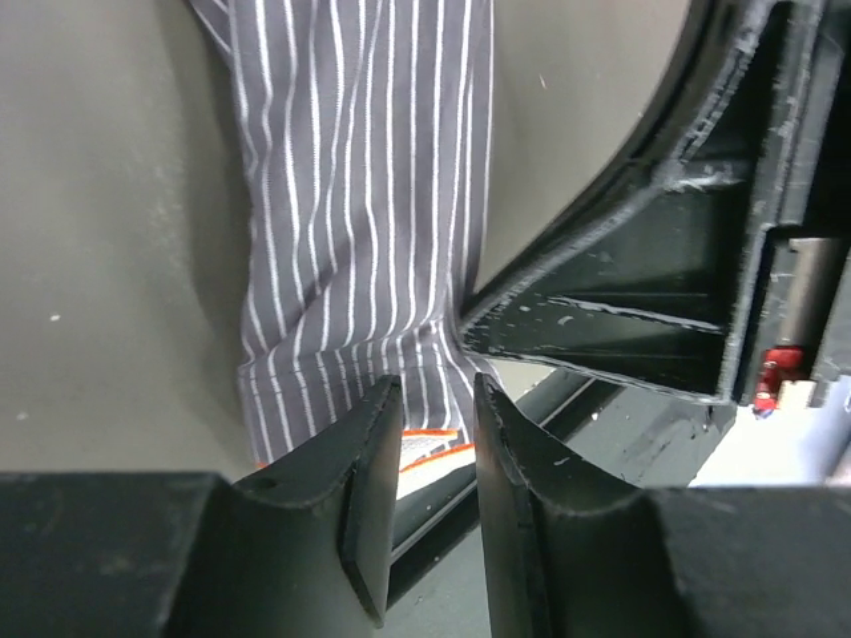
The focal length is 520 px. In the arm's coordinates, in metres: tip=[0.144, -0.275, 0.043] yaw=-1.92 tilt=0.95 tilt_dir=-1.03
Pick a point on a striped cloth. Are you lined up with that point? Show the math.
Striped cloth: at (362, 96)
Spot straight below the gripper: (411, 378)
Error right in the picture ≈ -0.011 m
Error up in the picture ≈ 0.080 m
Picture right, in the arm's axes = (cos(yaw), sin(yaw)) = (cos(-1.92), sin(-1.92)) = (-0.342, -0.940)
Picture up, in the arm's axes = (-sin(yaw), cos(yaw)) = (0.940, -0.342)
Move = error right × picture right + error up × picture up = -0.011 × (-0.342, -0.940) + 0.080 × (0.940, -0.342) = (0.079, -0.017) m
Goal = tip + move = (0.144, -0.275) + (0.079, -0.017) = (0.223, -0.292) m
Distance to move = √(0.079² + (-0.017)²) = 0.081 m
Lined up (within 0.02 m)? 0.081 ≥ 0.02, so no
